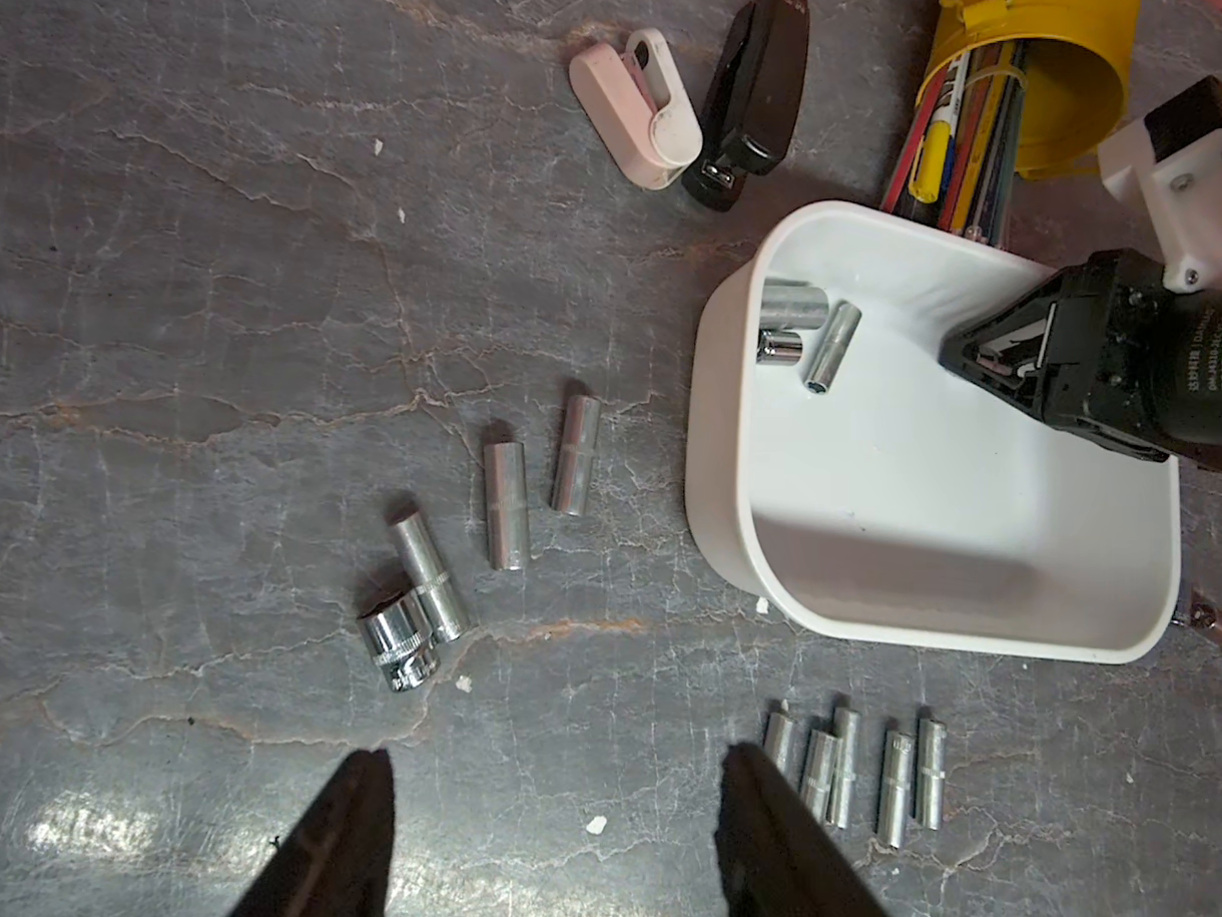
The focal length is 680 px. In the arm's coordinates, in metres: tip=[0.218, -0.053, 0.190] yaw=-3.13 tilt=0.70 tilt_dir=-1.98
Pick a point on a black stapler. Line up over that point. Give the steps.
Black stapler: pixel (751, 90)
Where the gripper would land: (408, 617)
Error right in the image ≈ 0.142 m
Error up in the image ≈ 0.210 m
Image right, in the arm's axes = (cos(yaw), sin(yaw)) = (cos(-3.13), sin(-3.13)) = (-1.000, -0.012)
Image up, in the arm's axes = (-sin(yaw), cos(yaw)) = (0.012, -1.000)
Move = error right × image right + error up × image up = 0.142 × (-1.000, -0.012) + 0.210 × (0.012, -1.000) = (-0.139, -0.212) m
New position = tip + move = (0.218, -0.053) + (-0.139, -0.212) = (0.079, -0.265) m
Distance to move = √((-0.139)² + (-0.212)²) = 0.254 m
Lined up already (within 0.02 m)? 0.254 ≥ 0.02, so no
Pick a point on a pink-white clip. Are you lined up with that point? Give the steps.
Pink-white clip: pixel (633, 109)
Where the gripper would land: (408, 617)
Error right in the image ≈ 0.092 m
Error up in the image ≈ 0.203 m
Image right, in the arm's axes = (cos(yaw), sin(yaw)) = (cos(-3.13), sin(-3.13)) = (-1.000, -0.012)
Image up, in the arm's axes = (-sin(yaw), cos(yaw)) = (0.012, -1.000)
Move = error right × image right + error up × image up = 0.092 × (-1.000, -0.012) + 0.203 × (0.012, -1.000) = (-0.090, -0.204) m
New position = tip + move = (0.218, -0.053) + (-0.090, -0.204) = (0.128, -0.257) m
Distance to move = √((-0.090)² + (-0.204)²) = 0.223 m
Lined up (within 0.02 m)? 0.223 ≥ 0.02, so no
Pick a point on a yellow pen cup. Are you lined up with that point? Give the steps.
Yellow pen cup: pixel (1044, 10)
Where the gripper would land: (408, 617)
Error right in the image ≈ 0.282 m
Error up in the image ≈ 0.255 m
Image right, in the arm's axes = (cos(yaw), sin(yaw)) = (cos(-3.13), sin(-3.13)) = (-1.000, -0.012)
Image up, in the arm's axes = (-sin(yaw), cos(yaw)) = (0.012, -1.000)
Move = error right × image right + error up × image up = 0.282 × (-1.000, -0.012) + 0.255 × (0.012, -1.000) = (-0.279, -0.258) m
New position = tip + move = (0.218, -0.053) + (-0.279, -0.258) = (-0.061, -0.311) m
Distance to move = √((-0.279)² + (-0.258)²) = 0.380 m
Lined up (within 0.02 m)? 0.380 ≥ 0.02, so no
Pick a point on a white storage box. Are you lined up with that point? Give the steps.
White storage box: pixel (940, 529)
Where the gripper would land: (408, 617)
Error right in the image ≈ 0.276 m
Error up in the image ≈ 0.026 m
Image right, in the arm's axes = (cos(yaw), sin(yaw)) = (cos(-3.13), sin(-3.13)) = (-1.000, -0.012)
Image up, in the arm's axes = (-sin(yaw), cos(yaw)) = (0.012, -1.000)
Move = error right × image right + error up × image up = 0.276 × (-1.000, -0.012) + 0.026 × (0.012, -1.000) = (-0.276, -0.029) m
New position = tip + move = (0.218, -0.053) + (-0.276, -0.029) = (-0.058, -0.082) m
Distance to move = √((-0.276)² + (-0.029)²) = 0.278 m
Lined up (within 0.02 m)? 0.278 ≥ 0.02, so no
